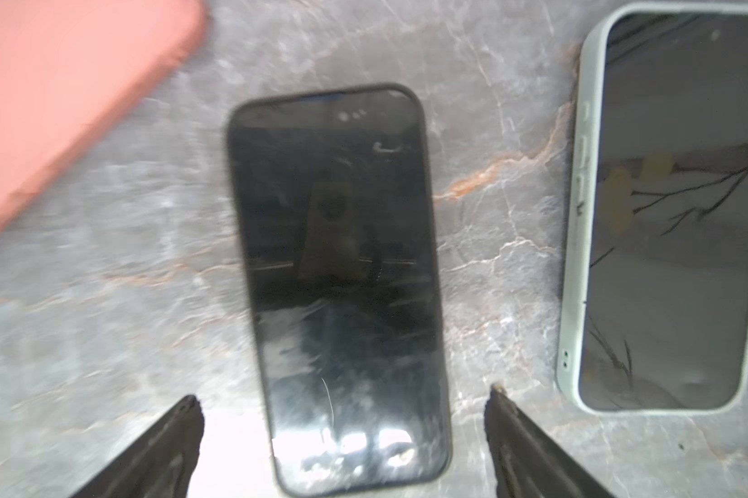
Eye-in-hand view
A person stands opposite the camera, facing it. Is 'reach left from the cased phone at pixel [666, 214]' the right advice for getting the dark phone at pixel [337, 284]?
1) yes
2) no
2) no
Which image half, left or right, should the arm drop a lid in so it shares a side with the cased phone at pixel [666, 214]?
1) right
2) left
1) right
